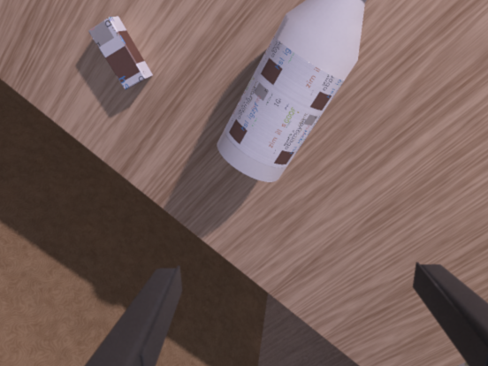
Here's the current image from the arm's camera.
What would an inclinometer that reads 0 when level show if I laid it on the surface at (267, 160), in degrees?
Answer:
21
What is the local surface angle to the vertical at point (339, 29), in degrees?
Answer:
58
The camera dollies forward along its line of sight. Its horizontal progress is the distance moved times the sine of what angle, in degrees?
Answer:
27
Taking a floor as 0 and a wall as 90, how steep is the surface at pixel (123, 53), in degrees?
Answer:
1
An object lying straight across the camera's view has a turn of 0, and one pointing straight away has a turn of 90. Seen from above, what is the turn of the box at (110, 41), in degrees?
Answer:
62
